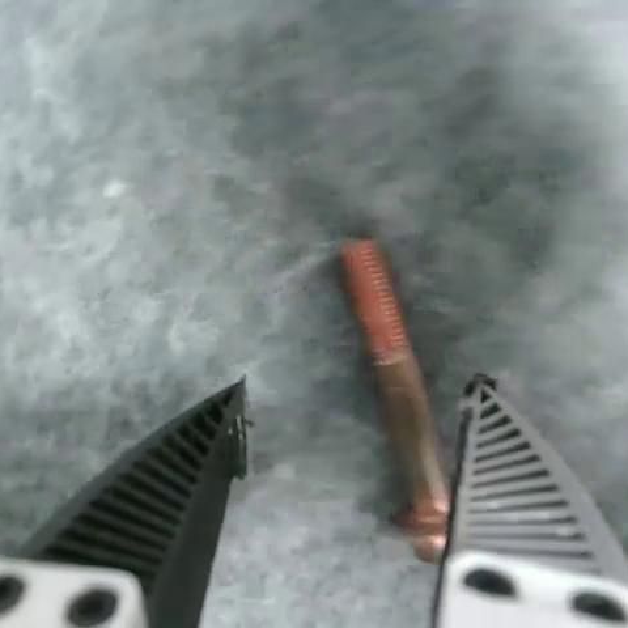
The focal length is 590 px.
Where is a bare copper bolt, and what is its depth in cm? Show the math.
Pixel: (389, 368)
Edges: (364, 239), (434, 558)
Size in pixels = sqrt((434 - 364)**2 + (558 - 239)**2) = 327 px
True size ~ 7.5 cm
Distance from the camera = focal length * true size / size in pixels = 590 * 7.5 / 327 = 13.5 cm
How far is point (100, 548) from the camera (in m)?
0.086
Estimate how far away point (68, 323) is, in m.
0.143
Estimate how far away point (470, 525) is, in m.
0.084
